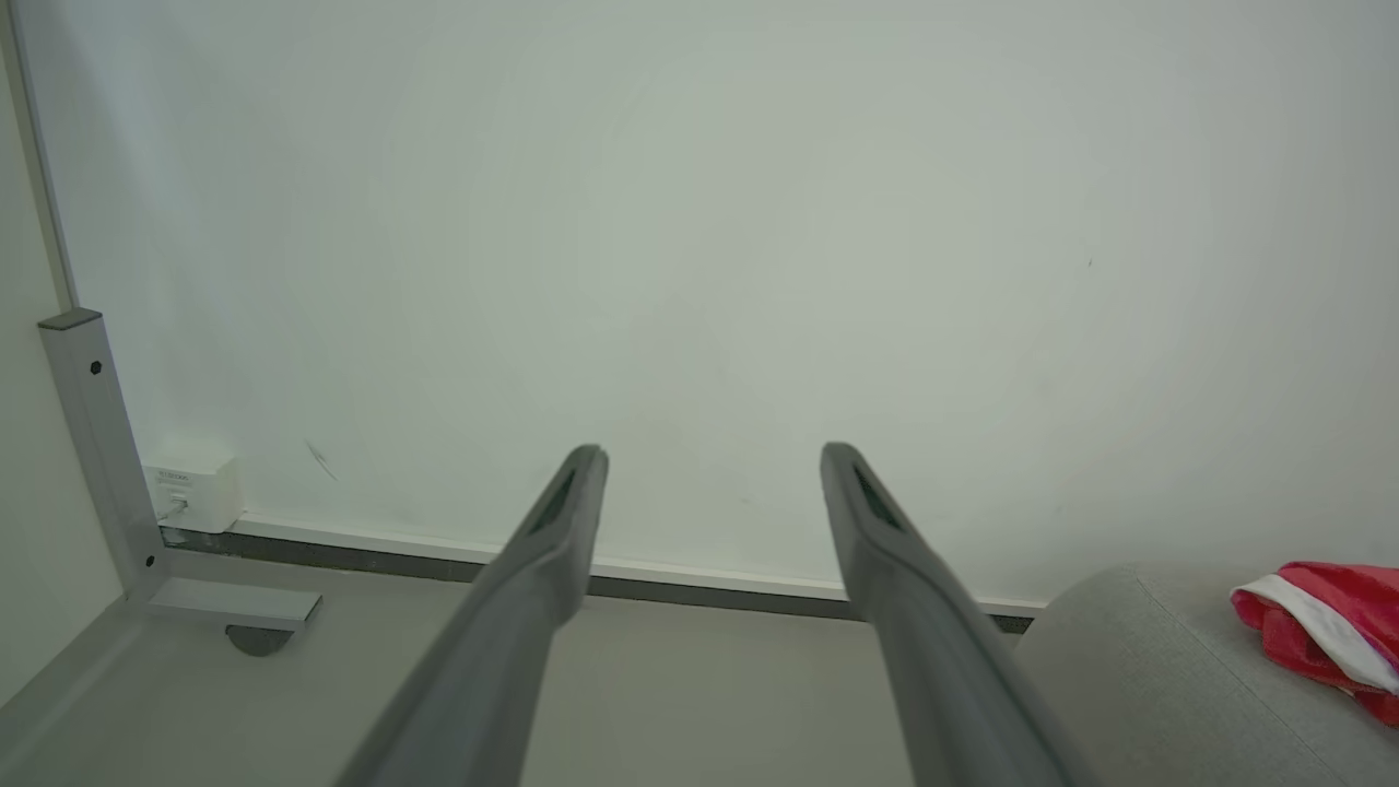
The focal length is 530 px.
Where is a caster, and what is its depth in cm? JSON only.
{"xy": [259, 643], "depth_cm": 58.0}
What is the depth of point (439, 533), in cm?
71.8
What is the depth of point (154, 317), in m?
0.563
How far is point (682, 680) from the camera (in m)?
0.693
